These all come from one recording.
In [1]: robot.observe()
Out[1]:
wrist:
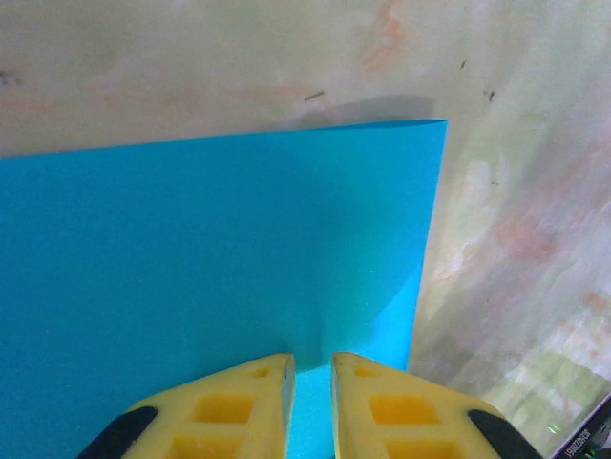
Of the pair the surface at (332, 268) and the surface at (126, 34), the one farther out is the surface at (332, 268).
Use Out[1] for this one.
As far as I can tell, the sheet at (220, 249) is 70 millimetres from the camera.
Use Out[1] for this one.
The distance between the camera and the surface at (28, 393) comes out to 60 millimetres.
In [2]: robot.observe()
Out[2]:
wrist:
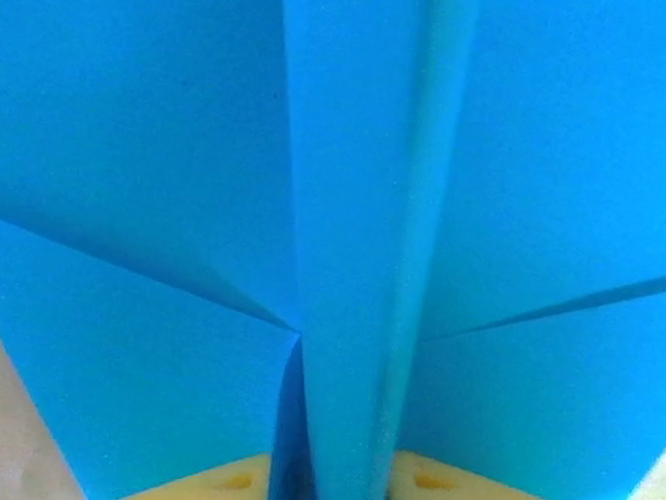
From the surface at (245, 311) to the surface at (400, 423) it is 28 millimetres.
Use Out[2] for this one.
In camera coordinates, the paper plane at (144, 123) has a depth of 80 millimetres.
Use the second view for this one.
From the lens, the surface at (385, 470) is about 79 millimetres away.
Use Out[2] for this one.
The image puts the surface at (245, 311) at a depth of 84 millimetres.
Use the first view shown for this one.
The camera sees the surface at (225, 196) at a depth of 66 millimetres.
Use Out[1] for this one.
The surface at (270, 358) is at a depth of 85 millimetres.
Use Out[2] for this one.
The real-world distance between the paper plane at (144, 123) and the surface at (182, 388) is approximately 38 millimetres.
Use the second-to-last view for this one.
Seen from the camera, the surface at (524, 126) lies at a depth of 118 millimetres.
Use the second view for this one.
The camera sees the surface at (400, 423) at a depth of 88 millimetres.
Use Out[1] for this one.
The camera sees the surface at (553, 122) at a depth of 127 millimetres.
